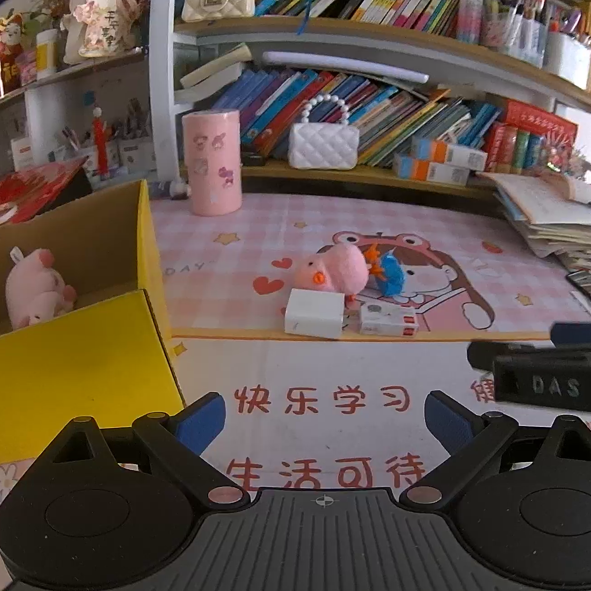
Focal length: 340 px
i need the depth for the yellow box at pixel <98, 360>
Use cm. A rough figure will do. 16 centimeters from the camera.
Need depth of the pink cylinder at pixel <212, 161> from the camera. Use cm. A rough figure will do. Looks like 44 centimeters.
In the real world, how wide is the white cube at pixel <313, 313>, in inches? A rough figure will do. About 2 inches across.
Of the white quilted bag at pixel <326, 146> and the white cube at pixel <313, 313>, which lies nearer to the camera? The white cube is nearer the lens.
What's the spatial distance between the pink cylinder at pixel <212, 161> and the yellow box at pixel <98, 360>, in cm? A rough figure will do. They're about 37 centimeters apart.
